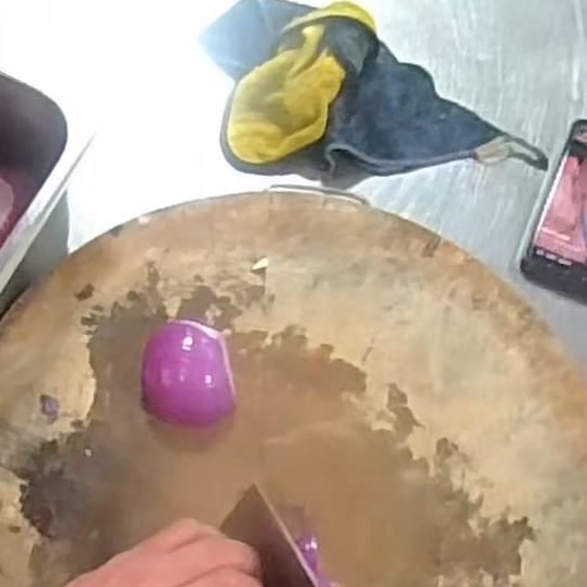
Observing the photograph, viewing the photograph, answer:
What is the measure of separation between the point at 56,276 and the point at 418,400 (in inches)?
11.03

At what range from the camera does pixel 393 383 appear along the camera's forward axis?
587 mm

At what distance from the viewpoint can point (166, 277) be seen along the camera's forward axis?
0.600 metres

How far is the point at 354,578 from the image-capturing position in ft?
1.725

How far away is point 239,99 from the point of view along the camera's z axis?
2.470 feet

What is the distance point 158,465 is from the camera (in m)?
0.537

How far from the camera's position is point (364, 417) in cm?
57.5

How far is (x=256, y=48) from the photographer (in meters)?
0.804

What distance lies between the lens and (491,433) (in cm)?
57.9

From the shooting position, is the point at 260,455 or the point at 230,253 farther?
the point at 230,253

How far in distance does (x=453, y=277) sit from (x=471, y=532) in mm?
192

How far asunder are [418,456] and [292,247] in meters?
0.182

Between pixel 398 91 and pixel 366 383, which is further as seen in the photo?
pixel 398 91

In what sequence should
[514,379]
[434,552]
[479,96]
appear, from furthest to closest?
[479,96] → [514,379] → [434,552]

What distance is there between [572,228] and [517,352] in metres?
0.180

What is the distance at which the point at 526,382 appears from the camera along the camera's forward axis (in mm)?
597

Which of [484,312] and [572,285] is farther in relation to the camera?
[572,285]

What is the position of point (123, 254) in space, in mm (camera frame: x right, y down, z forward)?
(-129, -29, 605)

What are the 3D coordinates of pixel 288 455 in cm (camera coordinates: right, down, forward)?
(-0.4, 11.3, 55.4)

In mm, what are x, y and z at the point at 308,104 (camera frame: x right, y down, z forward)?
(10, -161, 724)

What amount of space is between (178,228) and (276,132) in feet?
0.560

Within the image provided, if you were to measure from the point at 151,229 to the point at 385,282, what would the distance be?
182mm

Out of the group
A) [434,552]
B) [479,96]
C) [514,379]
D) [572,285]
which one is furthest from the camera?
[479,96]
